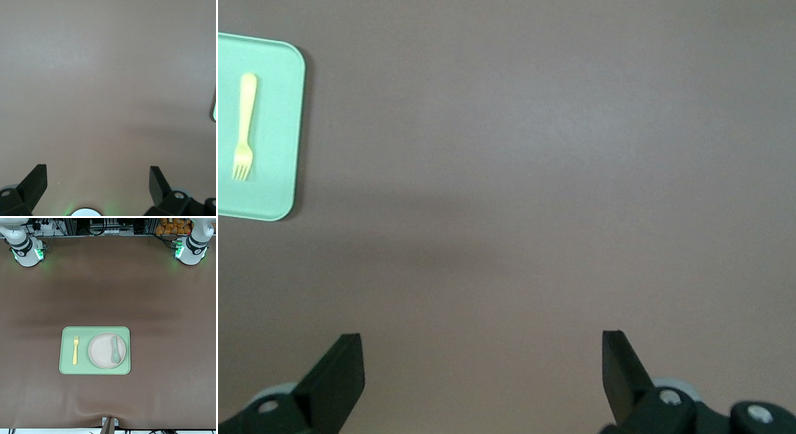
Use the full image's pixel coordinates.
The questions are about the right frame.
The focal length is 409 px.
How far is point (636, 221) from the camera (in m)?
0.64
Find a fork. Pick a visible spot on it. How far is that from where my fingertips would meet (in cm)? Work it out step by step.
Where the fingertips would meet: pixel (483, 338), depth ~ 16.4 cm
Fork: pixel (244, 125), depth ~ 60.0 cm
Forward = object depth - fingertip depth = 60.0 - 16.4 = 43.6 cm
Right of the fingertips ~ -38.3 cm
Down from the fingertips ~ -15.5 cm
Distance = sqrt(forward**2 + right**2 + down**2) = sqrt(43.6**2 + (-38.3)**2 + (-15.5)**2) = 60.1 cm
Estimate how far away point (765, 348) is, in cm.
66.6
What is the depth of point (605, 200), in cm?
63.3
